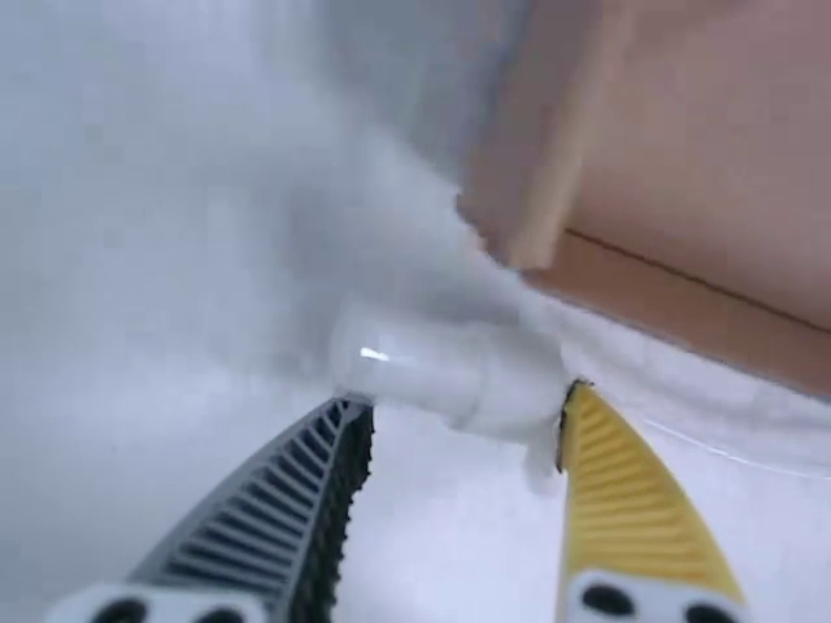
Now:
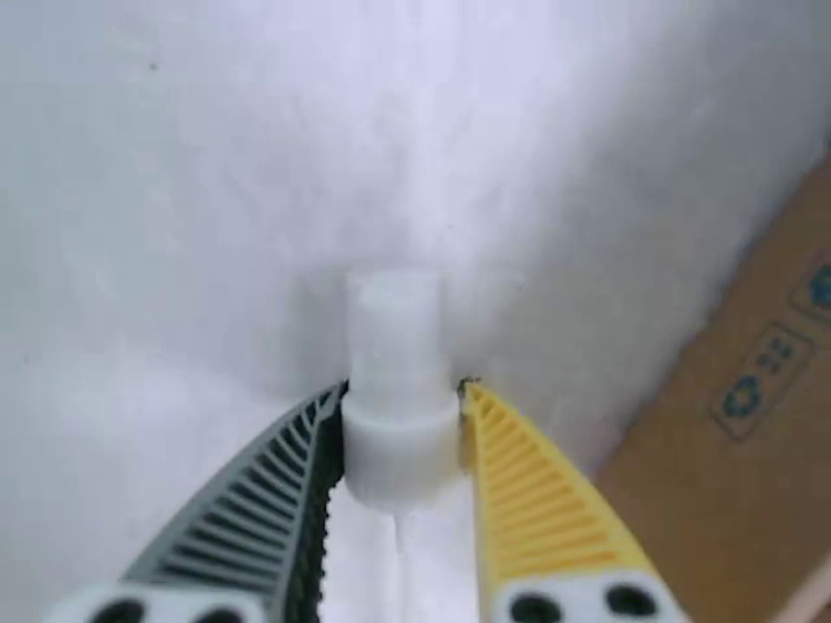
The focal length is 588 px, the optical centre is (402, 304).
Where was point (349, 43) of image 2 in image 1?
out of view
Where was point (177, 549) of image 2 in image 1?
on the gripper
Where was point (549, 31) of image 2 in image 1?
out of view
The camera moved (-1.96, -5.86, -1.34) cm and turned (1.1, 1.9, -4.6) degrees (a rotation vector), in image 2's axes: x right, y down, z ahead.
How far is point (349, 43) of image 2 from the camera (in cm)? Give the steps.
In image 1: out of view, so can't triangulate
Estimated depth ~ 11.0 cm
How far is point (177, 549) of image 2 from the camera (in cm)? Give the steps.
In image 1: it moves with the camera, so can't triangulate
Estimated depth ~ 8.3 cm
